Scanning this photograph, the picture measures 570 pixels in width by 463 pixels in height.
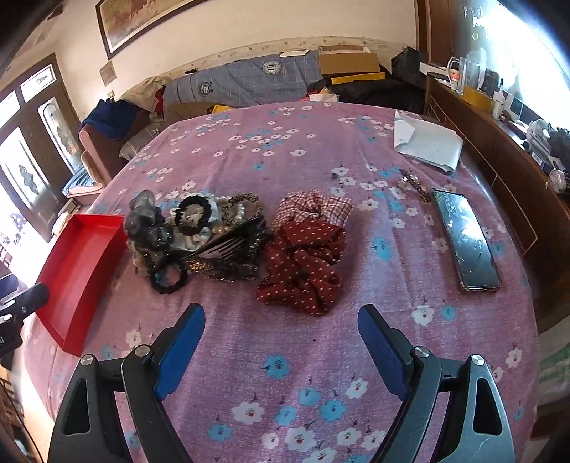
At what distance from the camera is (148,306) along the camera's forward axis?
0.726 ft

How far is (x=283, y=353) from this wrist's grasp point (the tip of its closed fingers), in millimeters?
77

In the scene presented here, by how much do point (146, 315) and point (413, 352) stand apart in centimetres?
26.1

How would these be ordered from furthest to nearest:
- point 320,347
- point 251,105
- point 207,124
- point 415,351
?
1. point 251,105
2. point 207,124
3. point 320,347
4. point 415,351

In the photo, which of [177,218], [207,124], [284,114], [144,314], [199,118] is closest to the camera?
[144,314]

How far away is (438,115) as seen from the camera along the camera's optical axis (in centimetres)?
64.9

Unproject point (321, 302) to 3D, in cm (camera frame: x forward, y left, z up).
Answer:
(19.3, -3.6, -5.2)

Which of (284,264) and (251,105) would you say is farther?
(251,105)

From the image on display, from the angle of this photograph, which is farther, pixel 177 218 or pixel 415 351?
pixel 177 218

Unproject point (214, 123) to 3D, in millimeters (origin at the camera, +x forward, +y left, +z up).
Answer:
(545, 195, 358)

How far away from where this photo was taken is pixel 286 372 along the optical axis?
0.550ft

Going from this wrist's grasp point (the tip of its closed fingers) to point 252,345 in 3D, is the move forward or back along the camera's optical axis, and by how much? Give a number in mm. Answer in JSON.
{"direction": "forward", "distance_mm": 57}

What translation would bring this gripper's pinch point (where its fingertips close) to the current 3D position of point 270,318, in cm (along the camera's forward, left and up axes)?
(7.2, 1.2, -3.3)

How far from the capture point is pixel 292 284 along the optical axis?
7.80 inches

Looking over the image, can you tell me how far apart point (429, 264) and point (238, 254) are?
21.1cm

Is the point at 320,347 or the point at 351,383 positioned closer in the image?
the point at 351,383

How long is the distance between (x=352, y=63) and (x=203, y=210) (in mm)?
1189

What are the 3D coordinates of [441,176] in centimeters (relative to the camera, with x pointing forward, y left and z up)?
(28.5, -27.0, 11.7)

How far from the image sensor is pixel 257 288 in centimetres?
22.1

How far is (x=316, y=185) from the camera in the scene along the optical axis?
1.000ft

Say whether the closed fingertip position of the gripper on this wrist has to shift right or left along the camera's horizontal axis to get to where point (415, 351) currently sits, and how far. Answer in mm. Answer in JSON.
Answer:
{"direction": "right", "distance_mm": 51}

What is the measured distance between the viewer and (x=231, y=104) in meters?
1.368

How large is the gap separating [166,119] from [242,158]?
1.714m

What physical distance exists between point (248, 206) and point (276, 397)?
233 mm

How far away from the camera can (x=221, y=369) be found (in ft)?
0.569

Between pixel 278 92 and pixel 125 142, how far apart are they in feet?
4.333

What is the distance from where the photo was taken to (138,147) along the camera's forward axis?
1.328m
